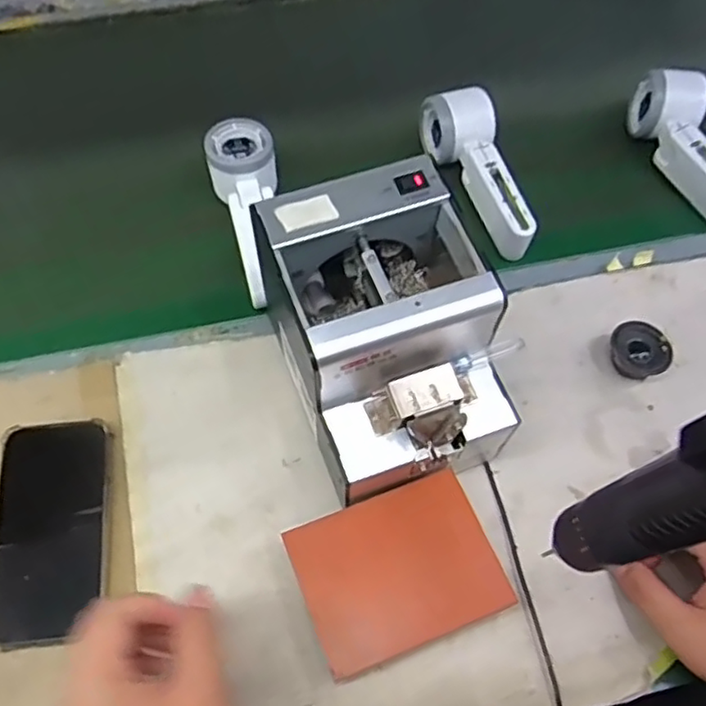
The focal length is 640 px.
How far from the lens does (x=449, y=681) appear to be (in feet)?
1.352

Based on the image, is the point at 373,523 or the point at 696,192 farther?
the point at 696,192

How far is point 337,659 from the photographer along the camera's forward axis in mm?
382

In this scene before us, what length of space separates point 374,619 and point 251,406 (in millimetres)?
197

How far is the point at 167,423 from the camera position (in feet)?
1.643

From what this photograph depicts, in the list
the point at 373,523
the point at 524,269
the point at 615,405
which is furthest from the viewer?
the point at 524,269

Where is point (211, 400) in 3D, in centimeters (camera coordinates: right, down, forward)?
(-11.3, 4.0, 51.0)

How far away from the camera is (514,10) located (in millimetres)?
854

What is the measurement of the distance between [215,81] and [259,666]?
66.7 cm

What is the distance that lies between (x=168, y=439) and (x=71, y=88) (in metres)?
0.510

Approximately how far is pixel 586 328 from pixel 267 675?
1.258 feet

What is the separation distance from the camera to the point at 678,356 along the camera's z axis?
0.544 m

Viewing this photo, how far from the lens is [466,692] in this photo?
40.8cm

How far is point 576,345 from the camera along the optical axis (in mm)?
553

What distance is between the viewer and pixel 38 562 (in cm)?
43.7

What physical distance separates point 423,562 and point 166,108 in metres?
0.648

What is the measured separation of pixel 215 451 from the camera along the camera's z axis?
19.45 inches

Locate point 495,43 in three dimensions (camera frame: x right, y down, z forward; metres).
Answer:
(0.183, -0.388, 0.873)

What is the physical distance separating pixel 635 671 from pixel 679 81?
540 millimetres

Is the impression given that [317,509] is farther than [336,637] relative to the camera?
Yes

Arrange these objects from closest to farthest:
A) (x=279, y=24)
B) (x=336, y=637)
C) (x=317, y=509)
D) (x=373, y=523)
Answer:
(x=336, y=637) → (x=373, y=523) → (x=317, y=509) → (x=279, y=24)

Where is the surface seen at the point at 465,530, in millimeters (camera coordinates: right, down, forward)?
(78, 123, 426)

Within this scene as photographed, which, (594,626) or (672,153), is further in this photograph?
(672,153)
